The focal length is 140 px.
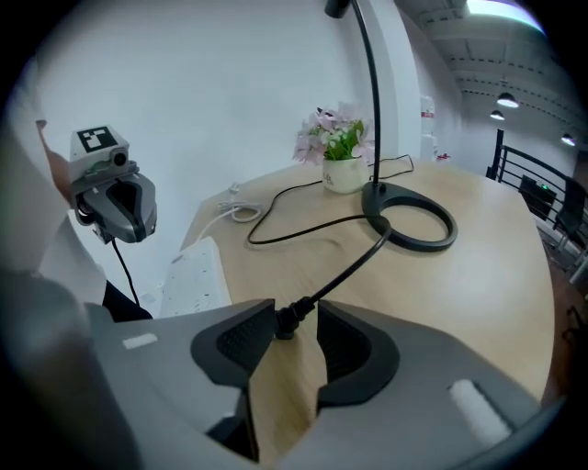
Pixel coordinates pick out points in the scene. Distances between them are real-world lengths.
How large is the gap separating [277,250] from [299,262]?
0.150 ft

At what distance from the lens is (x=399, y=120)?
668 mm

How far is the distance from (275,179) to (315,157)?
1.067 feet

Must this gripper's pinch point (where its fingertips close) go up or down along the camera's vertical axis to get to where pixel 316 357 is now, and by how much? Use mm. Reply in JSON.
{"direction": "down", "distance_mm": 51}

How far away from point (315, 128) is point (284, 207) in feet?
0.590

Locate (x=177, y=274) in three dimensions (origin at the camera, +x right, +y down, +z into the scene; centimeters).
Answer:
(-17.3, 6.0, 16.5)

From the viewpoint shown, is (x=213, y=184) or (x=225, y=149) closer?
(x=225, y=149)

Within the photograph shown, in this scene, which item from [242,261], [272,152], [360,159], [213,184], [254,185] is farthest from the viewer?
[272,152]

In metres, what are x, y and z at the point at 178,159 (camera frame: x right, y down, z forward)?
(-0.548, -0.350, 0.493)

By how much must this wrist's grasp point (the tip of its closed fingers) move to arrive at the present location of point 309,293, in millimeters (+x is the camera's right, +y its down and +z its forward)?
(22, 12, 38)

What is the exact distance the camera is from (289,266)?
180 mm

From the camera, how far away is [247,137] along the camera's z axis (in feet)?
1.965

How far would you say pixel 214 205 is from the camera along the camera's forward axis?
1.584 ft

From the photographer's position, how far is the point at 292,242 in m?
0.217

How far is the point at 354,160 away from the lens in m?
0.268

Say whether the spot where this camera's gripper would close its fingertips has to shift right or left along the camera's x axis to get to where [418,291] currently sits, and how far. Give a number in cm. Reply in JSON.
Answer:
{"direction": "right", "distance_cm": 13.6}

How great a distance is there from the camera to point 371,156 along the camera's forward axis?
0.788 ft

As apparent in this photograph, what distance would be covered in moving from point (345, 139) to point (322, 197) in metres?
0.136

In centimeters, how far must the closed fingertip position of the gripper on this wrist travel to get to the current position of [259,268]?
9.2

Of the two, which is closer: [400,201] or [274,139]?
[400,201]

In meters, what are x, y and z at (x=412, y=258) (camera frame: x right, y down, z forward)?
(0.146, 0.031, 0.142)

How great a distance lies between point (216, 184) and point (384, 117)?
1.204m

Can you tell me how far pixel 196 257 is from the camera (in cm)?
18.8

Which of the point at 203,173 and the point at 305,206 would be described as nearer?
the point at 305,206

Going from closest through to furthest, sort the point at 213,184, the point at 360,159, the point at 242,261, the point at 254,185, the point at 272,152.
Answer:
the point at 242,261 → the point at 360,159 → the point at 254,185 → the point at 213,184 → the point at 272,152

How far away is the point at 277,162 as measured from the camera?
2.410 feet

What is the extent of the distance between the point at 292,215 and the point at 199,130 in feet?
2.131
